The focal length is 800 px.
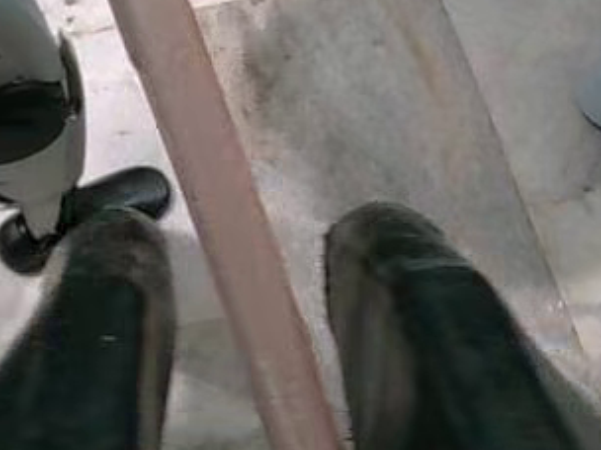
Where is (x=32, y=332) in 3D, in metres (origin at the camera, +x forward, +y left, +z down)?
(0.073, 0.025, 0.010)

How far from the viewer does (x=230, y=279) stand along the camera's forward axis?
8.5 cm

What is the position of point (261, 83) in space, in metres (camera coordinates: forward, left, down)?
(0.868, 0.043, -0.154)

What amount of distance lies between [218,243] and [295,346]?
0.013 metres

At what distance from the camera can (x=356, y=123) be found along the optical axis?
858 millimetres

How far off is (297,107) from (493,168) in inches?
8.29

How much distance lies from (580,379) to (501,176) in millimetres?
209

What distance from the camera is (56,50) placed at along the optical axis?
19.03 inches

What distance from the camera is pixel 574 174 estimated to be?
0.854 meters

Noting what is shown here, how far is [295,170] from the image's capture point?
841 millimetres

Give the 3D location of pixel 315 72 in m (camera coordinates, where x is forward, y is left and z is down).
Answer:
(0.873, -0.015, -0.167)

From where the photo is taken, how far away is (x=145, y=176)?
814 mm

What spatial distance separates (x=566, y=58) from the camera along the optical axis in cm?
89.0

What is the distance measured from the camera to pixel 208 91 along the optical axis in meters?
0.083

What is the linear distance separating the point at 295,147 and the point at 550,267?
0.912ft

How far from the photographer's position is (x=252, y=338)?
0.084 metres
